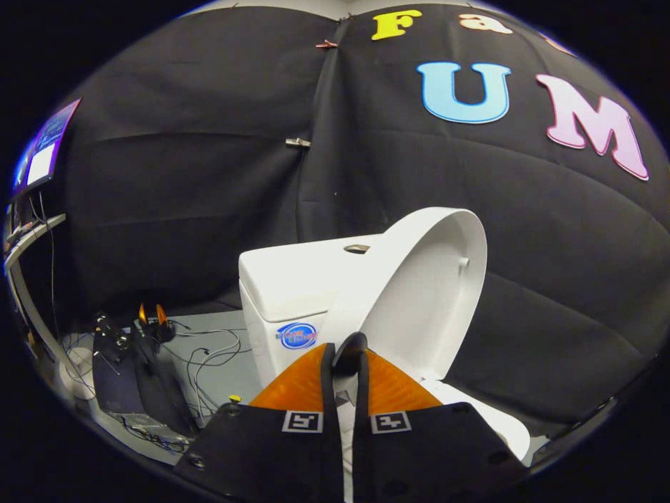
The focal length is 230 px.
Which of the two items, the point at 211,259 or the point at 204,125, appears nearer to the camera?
the point at 204,125

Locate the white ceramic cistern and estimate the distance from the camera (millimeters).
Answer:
(293, 285), 214 millimeters

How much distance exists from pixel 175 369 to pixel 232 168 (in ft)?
3.29

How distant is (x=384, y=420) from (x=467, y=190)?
0.69 m

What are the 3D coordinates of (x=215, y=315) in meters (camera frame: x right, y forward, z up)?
(-0.646, 1.103, -0.386)

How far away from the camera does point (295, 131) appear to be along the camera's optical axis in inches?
36.47

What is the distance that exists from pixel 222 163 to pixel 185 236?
0.36m

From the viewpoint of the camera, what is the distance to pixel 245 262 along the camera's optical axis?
0.25m

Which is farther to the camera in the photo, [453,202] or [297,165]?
[297,165]

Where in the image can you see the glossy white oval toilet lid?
[429,292]

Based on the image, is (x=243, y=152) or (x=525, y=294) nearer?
(x=525, y=294)

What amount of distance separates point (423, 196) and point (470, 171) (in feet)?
0.64

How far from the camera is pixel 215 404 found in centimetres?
60.1

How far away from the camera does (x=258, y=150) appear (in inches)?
33.80

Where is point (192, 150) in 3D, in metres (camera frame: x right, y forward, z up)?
(-0.536, 0.680, 0.436)

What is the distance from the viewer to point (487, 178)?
0.53 meters

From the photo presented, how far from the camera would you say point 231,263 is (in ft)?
3.21

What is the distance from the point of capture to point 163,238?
0.76 m

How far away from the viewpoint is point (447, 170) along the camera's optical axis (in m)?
0.62
